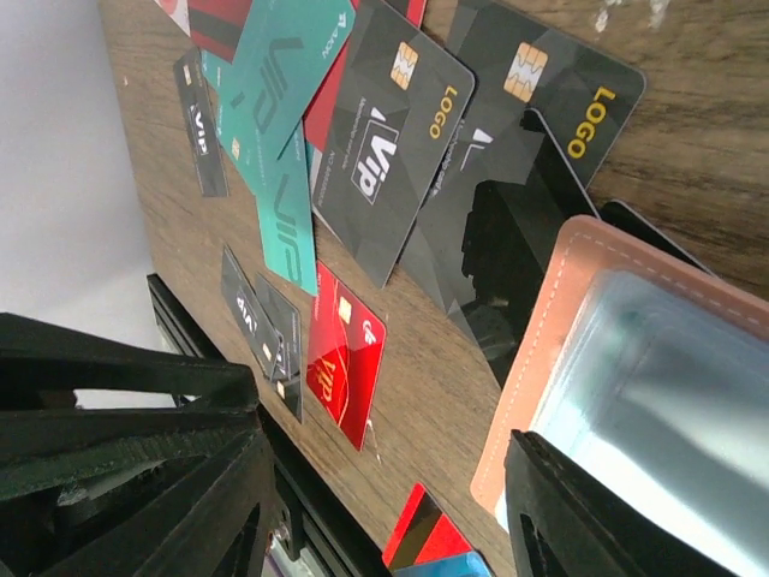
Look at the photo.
[request] The tan card holder located at (591, 247) sits toward which compass direction, east or west, if this photo was taken with the camera level and looking south?
[reply] west
[request] Would a small rightward step of the gripper, as seen by the wrist camera, shrink its side-to-side gap to the blue VIP card located at (279, 183)?
[reply] no
[request] Which sideways direction, right or left, would bring the gripper nearer to the blue VIP card located at (279, 183) as the camera sees it?
[reply] left
[request] On which side should I place a label so it sits over the tan card holder located at (591, 247), right or left?
[reply] right
